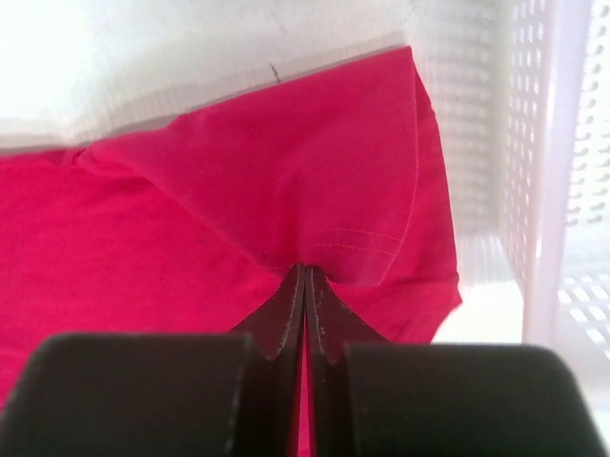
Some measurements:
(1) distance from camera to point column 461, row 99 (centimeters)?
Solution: I'd say 22.5 centimeters.
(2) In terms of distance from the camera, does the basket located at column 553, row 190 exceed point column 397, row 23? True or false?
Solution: True.
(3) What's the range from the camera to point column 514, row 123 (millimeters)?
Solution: 229 millimeters from the camera.
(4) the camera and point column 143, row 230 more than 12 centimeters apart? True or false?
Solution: True.
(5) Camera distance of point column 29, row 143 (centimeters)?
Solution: The camera is 23.9 centimeters from point column 29, row 143.
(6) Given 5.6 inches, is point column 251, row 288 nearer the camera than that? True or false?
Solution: False.
